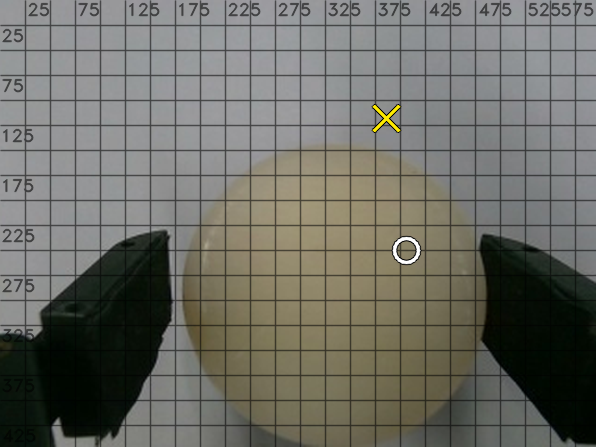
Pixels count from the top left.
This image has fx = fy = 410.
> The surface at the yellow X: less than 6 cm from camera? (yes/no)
No.
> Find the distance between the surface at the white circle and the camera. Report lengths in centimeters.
8.5
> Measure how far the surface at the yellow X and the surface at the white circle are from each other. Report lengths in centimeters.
5.4
